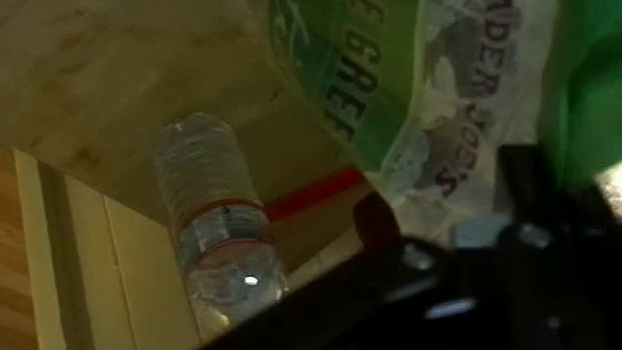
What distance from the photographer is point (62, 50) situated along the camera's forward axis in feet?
1.841

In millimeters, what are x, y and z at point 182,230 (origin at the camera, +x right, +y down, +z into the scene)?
(-84, 36, 569)

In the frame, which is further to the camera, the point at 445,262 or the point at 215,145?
the point at 215,145

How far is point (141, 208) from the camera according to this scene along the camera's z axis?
688 millimetres

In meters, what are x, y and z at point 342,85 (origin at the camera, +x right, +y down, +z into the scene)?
(0.008, -0.021, 0.197)

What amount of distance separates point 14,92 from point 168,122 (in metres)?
0.110

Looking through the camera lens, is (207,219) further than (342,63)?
Yes

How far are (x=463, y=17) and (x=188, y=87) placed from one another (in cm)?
47.1

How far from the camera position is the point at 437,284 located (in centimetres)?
11.9

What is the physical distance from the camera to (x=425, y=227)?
18.4cm

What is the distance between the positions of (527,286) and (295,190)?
633 mm

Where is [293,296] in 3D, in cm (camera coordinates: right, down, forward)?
(-0.2, 1.6, 11.3)

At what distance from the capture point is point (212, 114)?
25.28 inches

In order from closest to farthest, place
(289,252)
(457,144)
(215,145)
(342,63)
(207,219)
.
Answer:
(457,144) → (342,63) → (207,219) → (215,145) → (289,252)

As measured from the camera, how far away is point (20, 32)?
542 mm

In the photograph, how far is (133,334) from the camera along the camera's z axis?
40.00 inches

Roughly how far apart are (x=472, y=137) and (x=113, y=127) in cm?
48.5

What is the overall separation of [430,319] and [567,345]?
2.8 cm

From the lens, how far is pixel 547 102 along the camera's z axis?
14.9 cm

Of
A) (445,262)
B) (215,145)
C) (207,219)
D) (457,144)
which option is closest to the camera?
(445,262)

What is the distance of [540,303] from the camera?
0.103 m

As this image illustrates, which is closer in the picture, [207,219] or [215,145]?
[207,219]
